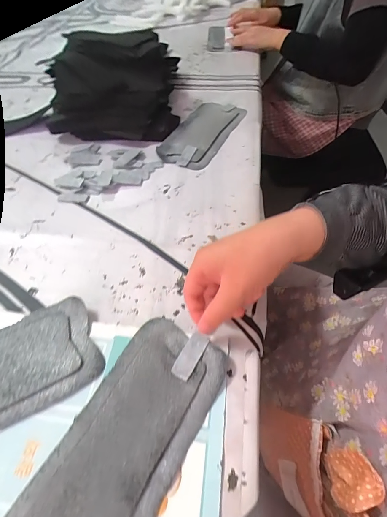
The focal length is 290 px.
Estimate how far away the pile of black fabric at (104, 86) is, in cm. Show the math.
Opposite edges: (46, 72), (176, 72)
Physical size ≈ 25.5 cm
Apparent size = 176 − 46 = 130 px
Distance = focal length × physical size / apparent size = 290 × 25.5 / 130 = 56.9 cm
